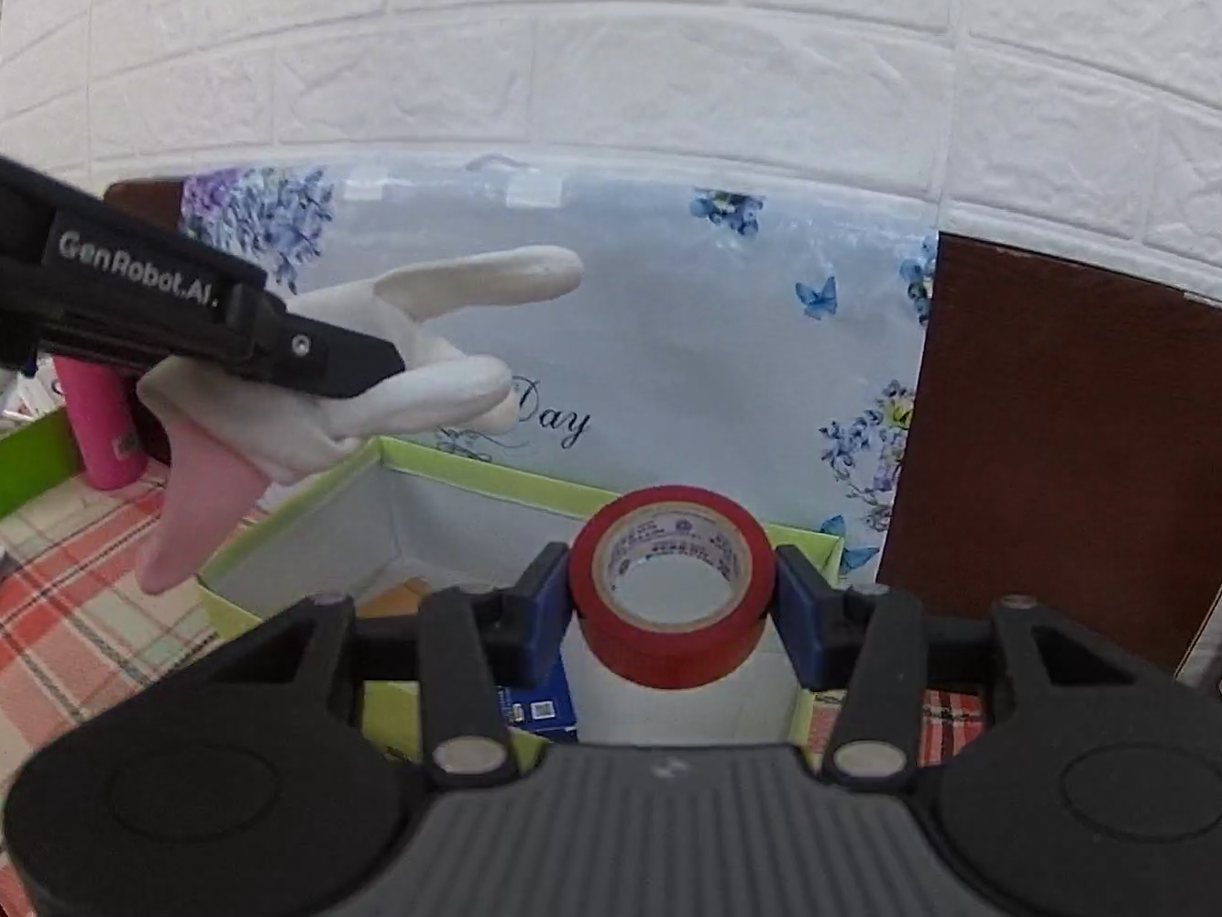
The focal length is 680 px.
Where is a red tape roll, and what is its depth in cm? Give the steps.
Pixel: (658, 522)
Opposite edges: (571, 587), (772, 587)
Span in the image = 772 - 571 = 201 px
Actual span ≈ 3.8 cm
Distance from the camera = focal length × actual span / span in the image = 680 × 3.8 / 201 = 12.9 cm
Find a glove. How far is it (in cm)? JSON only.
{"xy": [236, 435], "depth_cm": 15.3}
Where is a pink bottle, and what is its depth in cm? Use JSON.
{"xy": [114, 456], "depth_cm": 45.2}
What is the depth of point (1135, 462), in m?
0.27
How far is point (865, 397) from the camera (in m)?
0.30
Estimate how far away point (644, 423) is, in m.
0.34
